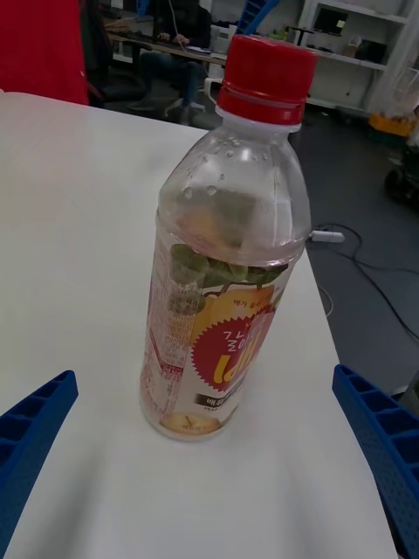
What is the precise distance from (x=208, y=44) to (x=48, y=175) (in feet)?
11.047

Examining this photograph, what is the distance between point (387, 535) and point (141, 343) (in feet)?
0.645

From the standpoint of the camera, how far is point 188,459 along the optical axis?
8.14 inches

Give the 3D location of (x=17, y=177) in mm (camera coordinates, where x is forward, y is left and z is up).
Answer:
(432, 242, 131)

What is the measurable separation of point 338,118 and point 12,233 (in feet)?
17.197

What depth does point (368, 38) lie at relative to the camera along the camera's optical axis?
13.146 ft

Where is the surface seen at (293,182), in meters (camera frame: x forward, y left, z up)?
(0.133, -0.033, 0.038)

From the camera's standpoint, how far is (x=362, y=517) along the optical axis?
0.656ft

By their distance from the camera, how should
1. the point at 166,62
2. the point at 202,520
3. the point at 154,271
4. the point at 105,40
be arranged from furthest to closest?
the point at 166,62
the point at 105,40
the point at 202,520
the point at 154,271

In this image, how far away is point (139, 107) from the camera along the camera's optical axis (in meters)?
3.173

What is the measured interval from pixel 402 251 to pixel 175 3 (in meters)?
2.781

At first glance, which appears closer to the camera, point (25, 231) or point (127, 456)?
point (127, 456)

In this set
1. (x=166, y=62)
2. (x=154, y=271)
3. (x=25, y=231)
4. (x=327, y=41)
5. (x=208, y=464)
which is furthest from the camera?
(x=327, y=41)

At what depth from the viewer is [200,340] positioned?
6.35 inches

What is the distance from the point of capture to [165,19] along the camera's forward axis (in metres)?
2.972

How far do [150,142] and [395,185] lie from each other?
2936 millimetres

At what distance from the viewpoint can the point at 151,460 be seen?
20.2 cm

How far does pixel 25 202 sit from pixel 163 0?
3.377 meters

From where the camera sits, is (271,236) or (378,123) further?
(378,123)

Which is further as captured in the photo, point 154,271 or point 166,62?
point 166,62

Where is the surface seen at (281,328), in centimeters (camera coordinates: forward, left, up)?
(31.1, -6.6, -4.3)

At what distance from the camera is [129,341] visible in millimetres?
268

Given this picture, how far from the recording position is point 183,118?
3.431 meters
